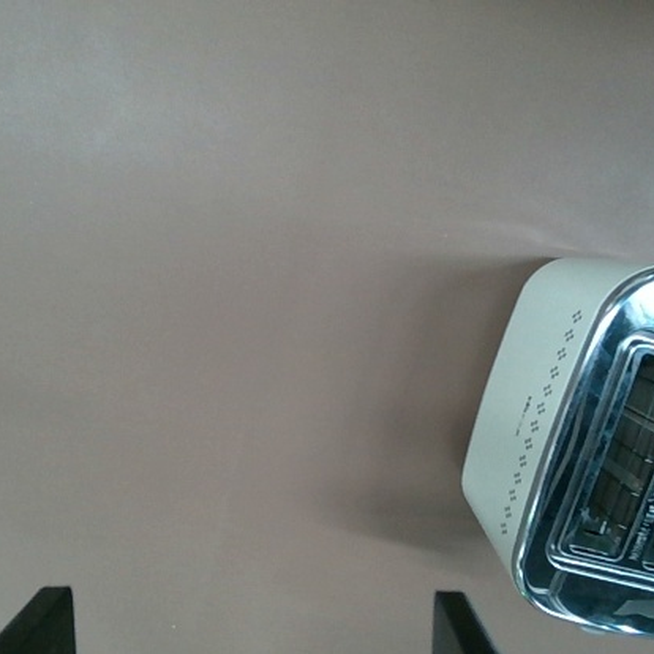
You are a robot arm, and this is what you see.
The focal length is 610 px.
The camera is 55.2 centimetres above the work surface.
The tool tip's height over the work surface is 40.6 centimetres.
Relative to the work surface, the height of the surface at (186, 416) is 0.0 centimetres.
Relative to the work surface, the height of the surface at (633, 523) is 17.3 centimetres.
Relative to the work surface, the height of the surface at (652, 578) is 17.8 centimetres.
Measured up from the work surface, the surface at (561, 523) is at 17.5 centimetres.
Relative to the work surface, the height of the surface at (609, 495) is 15.7 centimetres.
